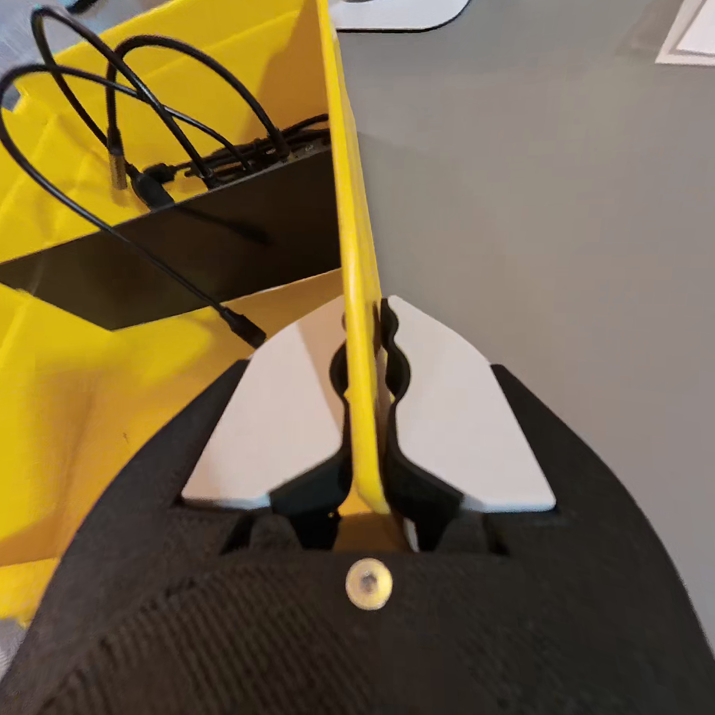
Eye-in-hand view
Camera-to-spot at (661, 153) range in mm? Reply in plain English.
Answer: Its depth is about 191 mm.
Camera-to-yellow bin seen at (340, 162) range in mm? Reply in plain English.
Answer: Its depth is about 122 mm.
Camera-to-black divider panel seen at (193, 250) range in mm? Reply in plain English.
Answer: Its depth is about 194 mm.
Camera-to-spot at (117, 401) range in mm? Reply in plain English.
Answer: Its depth is about 233 mm.
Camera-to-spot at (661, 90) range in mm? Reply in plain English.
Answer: Its depth is about 206 mm.
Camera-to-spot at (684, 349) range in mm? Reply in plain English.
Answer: Its depth is about 155 mm.
